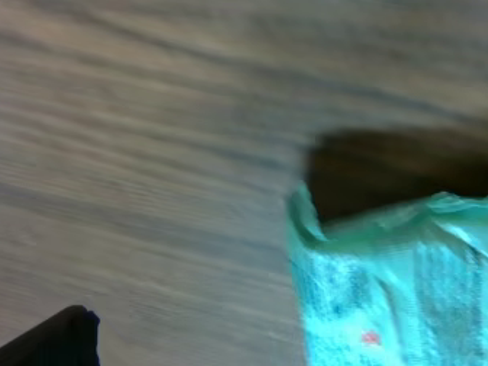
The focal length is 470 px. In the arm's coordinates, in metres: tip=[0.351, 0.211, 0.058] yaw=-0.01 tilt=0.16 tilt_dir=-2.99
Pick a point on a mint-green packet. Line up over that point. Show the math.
Mint-green packet: pixel (417, 273)
Going straight down, the gripper lands at: (343, 183)
Error right in the image ≈ 0.023 m
Error up in the image ≈ -0.012 m
Image right, in the arm's axes = (cos(yaw), sin(yaw)) = (cos(-0.01), sin(-0.01)) = (1.000, -0.010)
Image up, in the arm's axes = (-sin(yaw), cos(yaw)) = (0.010, 1.000)
Move = error right × image right + error up × image up = 0.023 × (1.000, -0.010) + (-0.012) × (0.010, 1.000) = (0.023, -0.012) m
Goal = tip + move = (0.351, 0.211) + (0.023, -0.012) = (0.374, 0.199) m
Distance to move = √(0.023² + (-0.012)²) = 0.026 m
Lined up before moving (within 0.02 m)? 0.026 ≥ 0.02, so no
